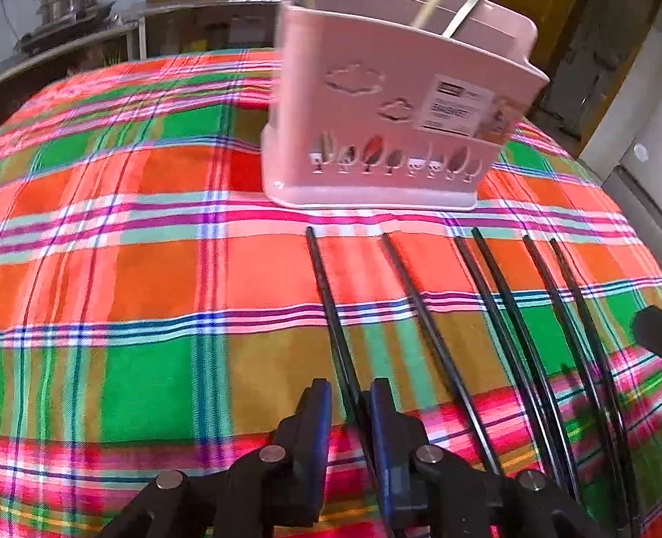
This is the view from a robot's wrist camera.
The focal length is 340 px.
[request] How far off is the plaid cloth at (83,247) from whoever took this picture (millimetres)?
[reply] The camera is 143 millimetres from the plaid cloth at (83,247).
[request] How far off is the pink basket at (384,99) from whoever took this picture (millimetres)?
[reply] The camera is 146 millimetres from the pink basket at (384,99).
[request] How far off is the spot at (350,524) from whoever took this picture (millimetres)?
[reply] The camera is 92 millimetres from the spot at (350,524).
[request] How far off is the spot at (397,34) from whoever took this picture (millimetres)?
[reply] The camera is 116 millimetres from the spot at (397,34).
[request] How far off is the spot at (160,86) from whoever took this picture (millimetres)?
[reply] The camera is 266 millimetres from the spot at (160,86).
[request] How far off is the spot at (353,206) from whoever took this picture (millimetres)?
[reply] The camera is 192 millimetres from the spot at (353,206).
